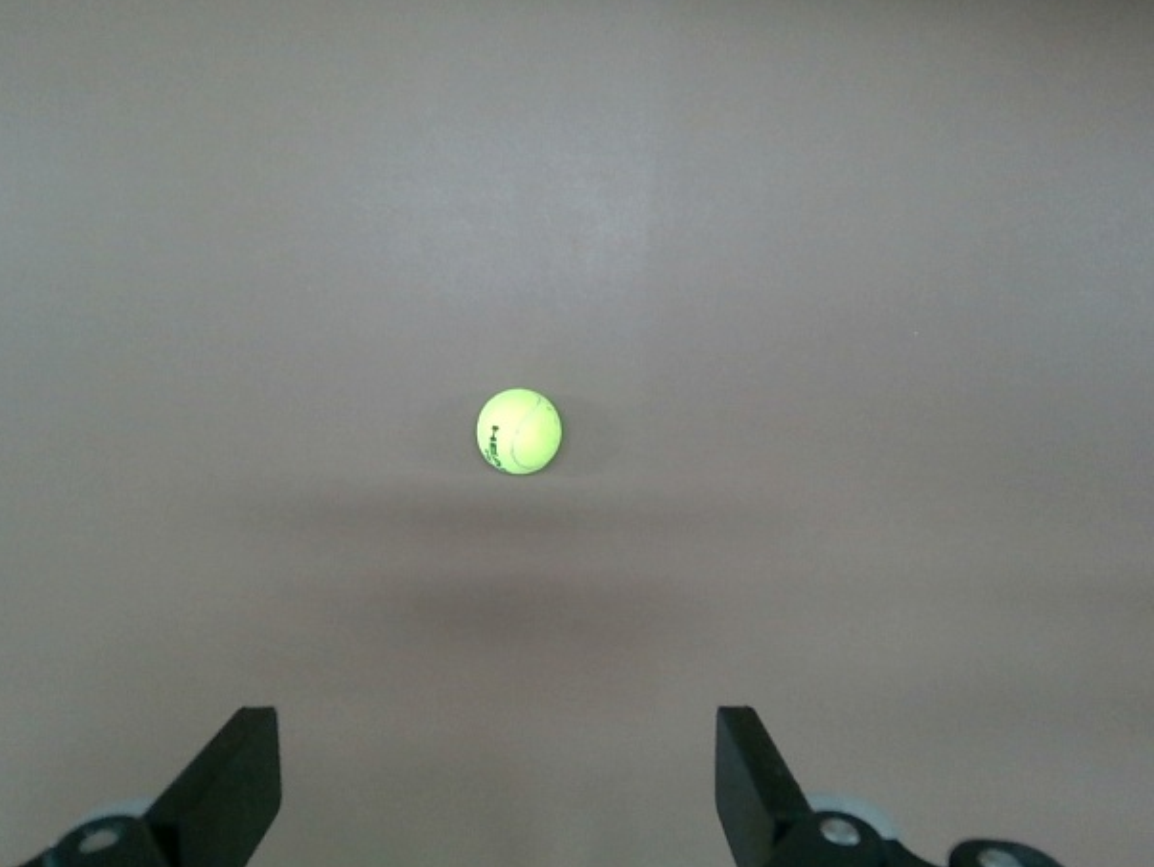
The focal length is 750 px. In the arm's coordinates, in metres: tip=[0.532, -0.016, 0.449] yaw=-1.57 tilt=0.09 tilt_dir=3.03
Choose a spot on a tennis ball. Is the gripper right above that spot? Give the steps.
Tennis ball: at (516, 424)
Where the gripper would land: (538, 426)
Gap right in the picture ≈ -0.016 m
Gap up in the picture ≈ 0.003 m
Picture right, in the arm's axes = (cos(yaw), sin(yaw)) = (cos(-1.57), sin(-1.57)) = (0.001, -1.000)
Picture up, in the arm's axes = (-sin(yaw), cos(yaw)) = (1.000, 0.001)
Move = gap right * picture right + gap up * picture up = -0.016 * (0.001, -1.000) + 0.003 * (1.000, 0.001) = (0.003, 0.016) m
New position = tip + move = (0.532, -0.016) + (0.003, 0.016) = (0.535, 0.000) m
Distance to move = sqrt(0.003^2 + 0.016^2) = 0.016 m
Lined up (within 0.02 m)? 0.016 < 0.02, so yes
